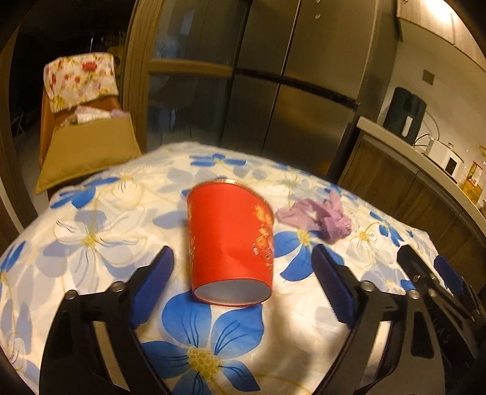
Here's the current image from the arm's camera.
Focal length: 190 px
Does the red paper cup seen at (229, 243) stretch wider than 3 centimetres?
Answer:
yes
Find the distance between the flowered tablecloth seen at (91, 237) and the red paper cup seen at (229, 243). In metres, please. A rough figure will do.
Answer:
0.13 metres
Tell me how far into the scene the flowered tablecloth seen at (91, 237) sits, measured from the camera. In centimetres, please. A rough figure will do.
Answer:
13 centimetres
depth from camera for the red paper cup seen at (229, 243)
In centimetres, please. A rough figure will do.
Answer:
11 centimetres
